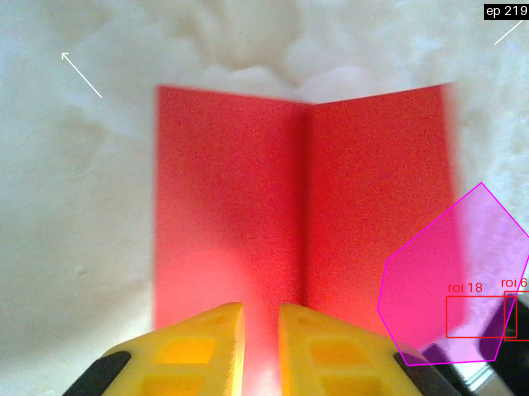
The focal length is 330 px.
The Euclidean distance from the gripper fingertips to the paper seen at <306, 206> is 0.052 metres.
